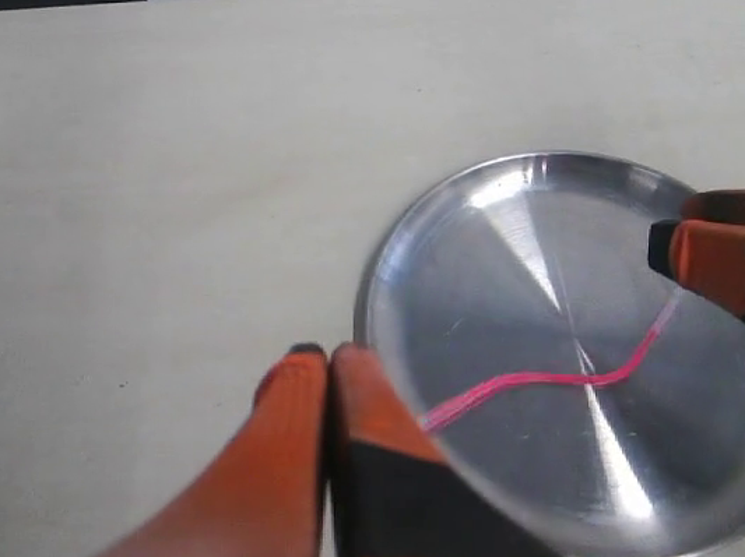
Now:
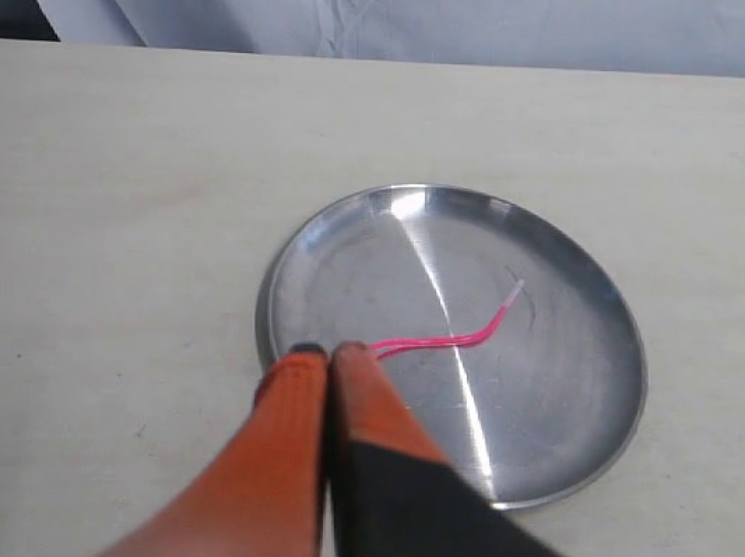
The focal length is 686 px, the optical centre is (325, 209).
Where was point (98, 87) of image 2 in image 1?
[173, 56]
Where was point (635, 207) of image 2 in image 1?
out of view
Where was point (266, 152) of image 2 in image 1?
[356, 122]
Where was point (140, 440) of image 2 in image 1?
hidden
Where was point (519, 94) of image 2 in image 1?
[663, 7]
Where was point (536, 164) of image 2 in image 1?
[683, 106]
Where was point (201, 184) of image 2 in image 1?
[288, 170]
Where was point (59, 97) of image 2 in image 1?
[135, 73]
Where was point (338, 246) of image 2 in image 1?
[441, 239]
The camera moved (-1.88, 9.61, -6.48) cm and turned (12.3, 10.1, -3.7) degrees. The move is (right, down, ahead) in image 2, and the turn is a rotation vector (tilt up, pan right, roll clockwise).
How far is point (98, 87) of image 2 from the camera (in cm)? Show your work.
In image 1: (173, 56)
Lens distortion: small
With the camera's turn undone = (173, 56) rotated by (-12.3, -10.1, 3.7) degrees = (51, 188)
Disparity in y = 188 − 87 = 101 px
Pixels from centre = 188 − 209 = -21 px
Depth = (focal length × move down − pixels from centre × move ahead) / disparity = (686 × 9.61 − (-21) × (-6.48)) / 101 = (6592.46 − 136.08) / 101 = 6456.38 / 101 = 63.9 cm
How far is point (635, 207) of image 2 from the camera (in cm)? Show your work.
In image 1: out of view, so can't triangulate
Estimated depth ≈ 60.4 cm
